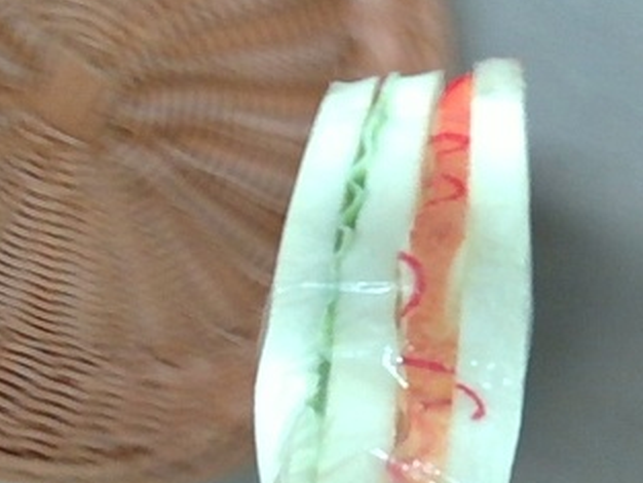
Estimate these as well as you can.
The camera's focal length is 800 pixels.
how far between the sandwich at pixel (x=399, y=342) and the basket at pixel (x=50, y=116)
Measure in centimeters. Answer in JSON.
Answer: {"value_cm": 23.5}
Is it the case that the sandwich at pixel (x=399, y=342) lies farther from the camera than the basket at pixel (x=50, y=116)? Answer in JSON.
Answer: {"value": false}
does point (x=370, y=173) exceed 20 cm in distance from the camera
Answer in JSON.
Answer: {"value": false}
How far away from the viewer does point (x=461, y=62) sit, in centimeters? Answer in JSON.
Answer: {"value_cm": 29.5}
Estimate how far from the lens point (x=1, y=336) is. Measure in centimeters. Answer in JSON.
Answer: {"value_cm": 35.9}
